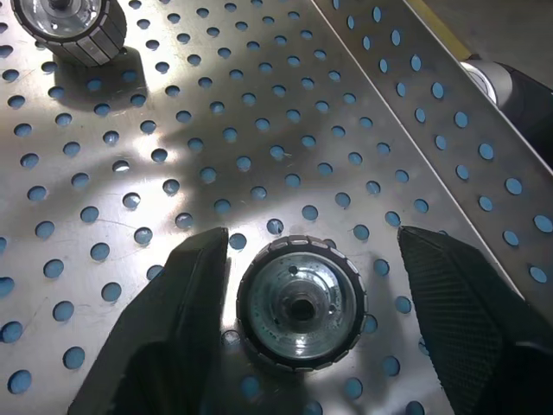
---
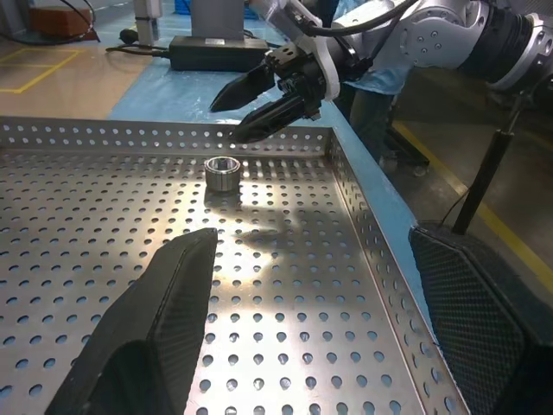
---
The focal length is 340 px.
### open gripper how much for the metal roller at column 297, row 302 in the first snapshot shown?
4 centimetres

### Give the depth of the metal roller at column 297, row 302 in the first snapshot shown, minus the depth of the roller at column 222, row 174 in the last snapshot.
-23 centimetres

